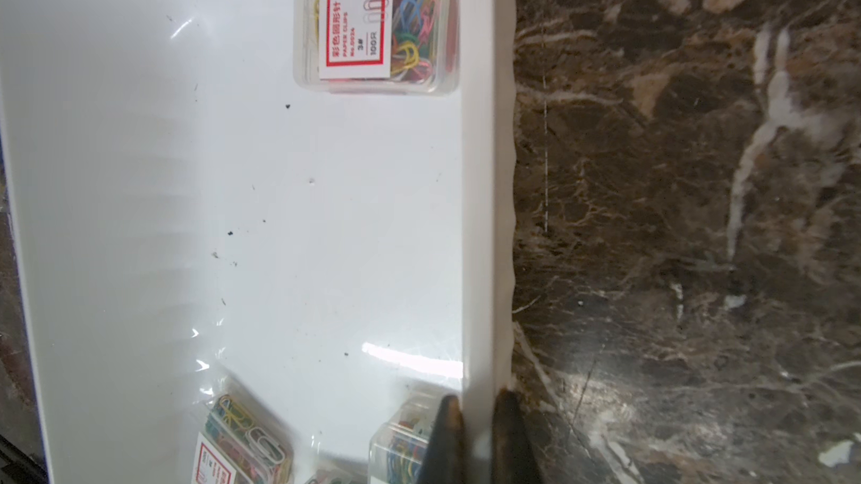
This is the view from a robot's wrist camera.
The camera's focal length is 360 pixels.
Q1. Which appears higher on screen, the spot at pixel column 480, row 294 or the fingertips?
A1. The spot at pixel column 480, row 294

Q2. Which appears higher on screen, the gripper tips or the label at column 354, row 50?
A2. The label at column 354, row 50

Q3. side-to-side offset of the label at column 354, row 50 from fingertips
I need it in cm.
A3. 5.0 centimetres left

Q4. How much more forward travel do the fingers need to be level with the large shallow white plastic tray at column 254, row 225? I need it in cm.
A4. 10.0 centimetres

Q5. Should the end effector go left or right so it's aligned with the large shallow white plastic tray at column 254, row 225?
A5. Left

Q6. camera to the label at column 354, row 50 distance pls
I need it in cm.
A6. 13.9 centimetres

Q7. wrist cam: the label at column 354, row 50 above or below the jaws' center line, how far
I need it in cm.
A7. 7.9 centimetres up

